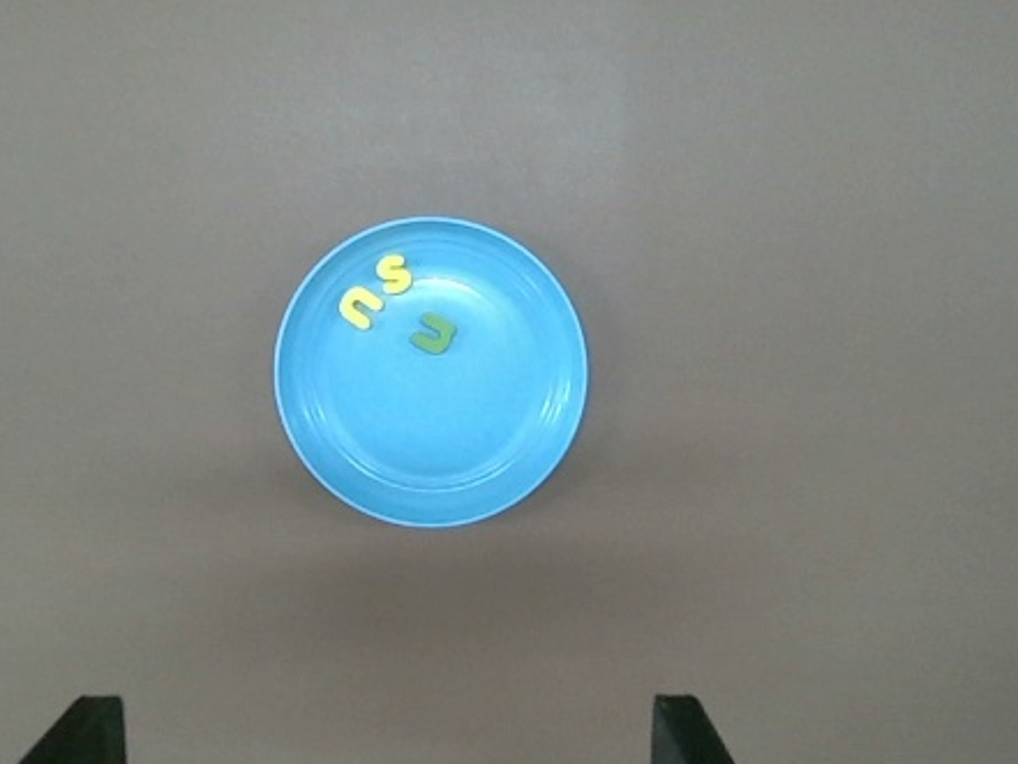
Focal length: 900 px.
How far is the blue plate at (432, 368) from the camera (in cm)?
56.5
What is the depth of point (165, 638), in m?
0.61
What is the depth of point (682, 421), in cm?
59.0
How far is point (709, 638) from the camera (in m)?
0.61
